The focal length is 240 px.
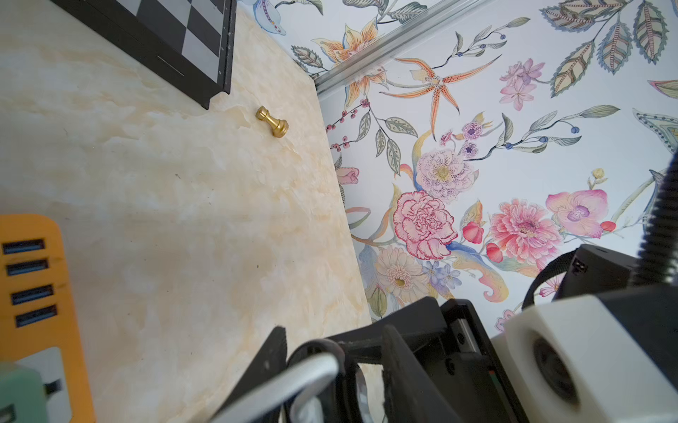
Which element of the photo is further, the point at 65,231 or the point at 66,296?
the point at 65,231

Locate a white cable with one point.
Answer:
[293,381]

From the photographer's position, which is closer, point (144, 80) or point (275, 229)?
point (144, 80)

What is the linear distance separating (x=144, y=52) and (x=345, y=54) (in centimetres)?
50.8

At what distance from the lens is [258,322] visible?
0.257m

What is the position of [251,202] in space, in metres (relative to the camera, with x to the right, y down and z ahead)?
(-0.105, -0.005, 0.299)

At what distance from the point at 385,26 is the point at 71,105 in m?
0.600

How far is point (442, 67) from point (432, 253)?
0.409 meters

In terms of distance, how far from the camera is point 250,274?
0.265 meters

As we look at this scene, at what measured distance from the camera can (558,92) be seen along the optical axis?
18.36 inches

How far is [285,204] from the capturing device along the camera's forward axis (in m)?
0.360

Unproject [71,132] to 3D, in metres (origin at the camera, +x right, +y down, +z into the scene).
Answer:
(-0.182, -0.048, 0.163)

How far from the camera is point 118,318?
0.521 ft

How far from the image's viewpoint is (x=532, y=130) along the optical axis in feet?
1.581

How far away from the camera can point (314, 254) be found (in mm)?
392

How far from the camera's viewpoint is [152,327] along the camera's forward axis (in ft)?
0.569

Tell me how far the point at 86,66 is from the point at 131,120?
0.042 m

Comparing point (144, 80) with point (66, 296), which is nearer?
point (66, 296)
